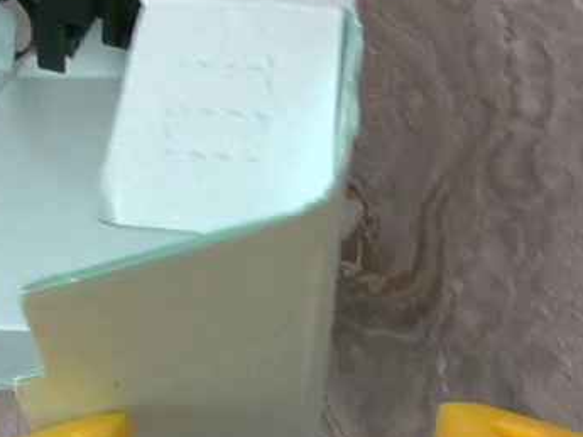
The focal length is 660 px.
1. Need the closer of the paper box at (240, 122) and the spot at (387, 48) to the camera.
the paper box at (240, 122)
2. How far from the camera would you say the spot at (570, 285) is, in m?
~0.257 m
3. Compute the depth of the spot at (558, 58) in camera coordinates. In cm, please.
~32.6 cm
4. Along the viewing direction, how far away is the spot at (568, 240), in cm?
~26.8 cm
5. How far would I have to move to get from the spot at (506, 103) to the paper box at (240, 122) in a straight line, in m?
~0.240 m
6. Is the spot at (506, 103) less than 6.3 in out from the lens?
nope
